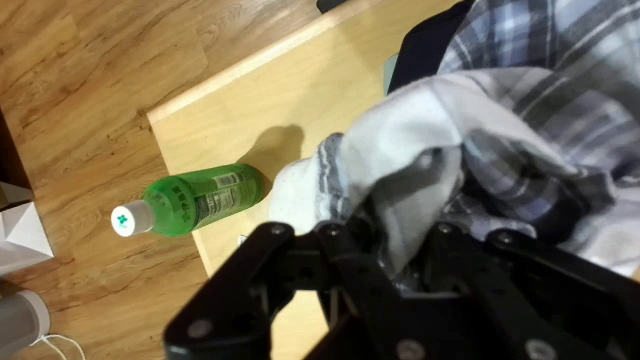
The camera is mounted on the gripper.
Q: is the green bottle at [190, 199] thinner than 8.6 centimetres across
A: yes
